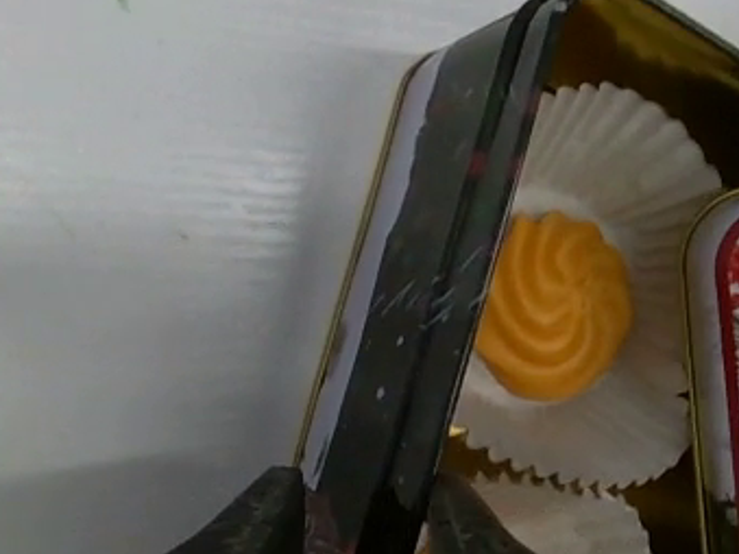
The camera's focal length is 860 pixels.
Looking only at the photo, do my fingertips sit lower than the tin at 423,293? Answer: Yes.
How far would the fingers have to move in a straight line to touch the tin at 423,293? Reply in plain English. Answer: The gap between the jaw tips and the tin at 423,293 is about 37 mm.
